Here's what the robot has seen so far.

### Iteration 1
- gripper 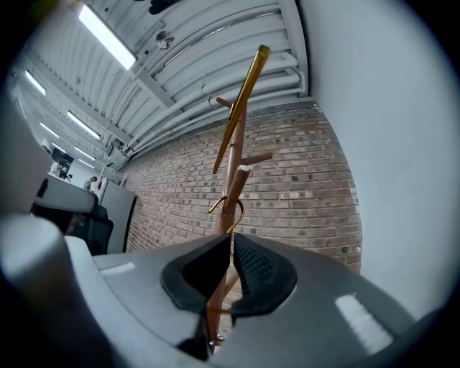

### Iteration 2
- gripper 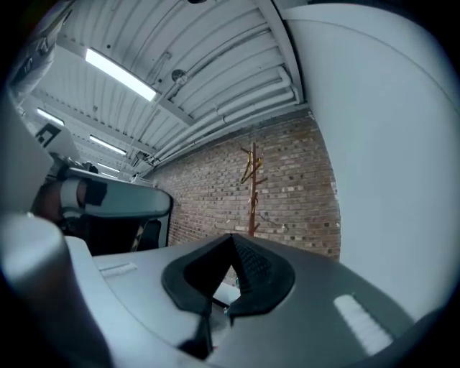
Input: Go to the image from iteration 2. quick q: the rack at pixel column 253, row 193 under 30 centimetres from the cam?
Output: no
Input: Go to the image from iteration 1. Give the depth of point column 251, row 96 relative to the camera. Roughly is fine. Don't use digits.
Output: ninety-three centimetres
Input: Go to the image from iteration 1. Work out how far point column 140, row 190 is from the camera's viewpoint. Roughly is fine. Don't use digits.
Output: one hundred forty-three centimetres
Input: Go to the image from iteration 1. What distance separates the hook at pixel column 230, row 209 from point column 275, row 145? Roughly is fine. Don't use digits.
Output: seventy-nine centimetres
